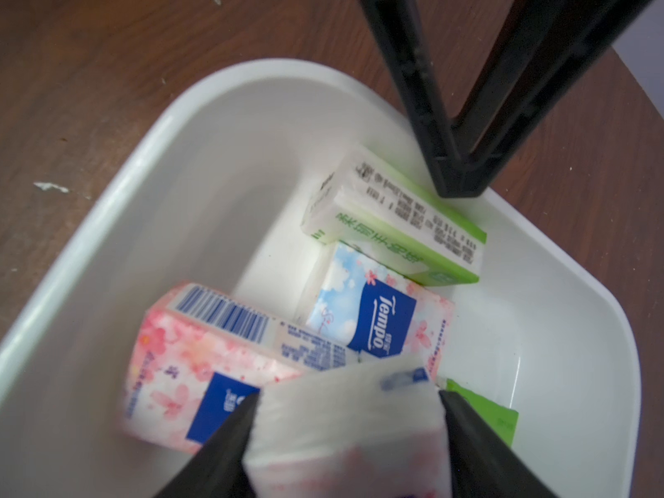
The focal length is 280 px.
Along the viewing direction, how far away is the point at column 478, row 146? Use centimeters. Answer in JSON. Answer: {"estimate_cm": 8.8}
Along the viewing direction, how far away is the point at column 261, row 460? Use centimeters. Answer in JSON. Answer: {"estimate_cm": 6.7}
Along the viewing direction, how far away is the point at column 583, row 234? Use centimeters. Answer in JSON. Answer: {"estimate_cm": 26.5}
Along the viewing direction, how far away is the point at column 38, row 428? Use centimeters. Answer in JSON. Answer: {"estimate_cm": 7.9}
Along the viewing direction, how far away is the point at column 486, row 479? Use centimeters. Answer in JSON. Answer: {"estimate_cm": 6.2}
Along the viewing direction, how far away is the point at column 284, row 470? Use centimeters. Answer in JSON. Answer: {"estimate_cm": 6.6}
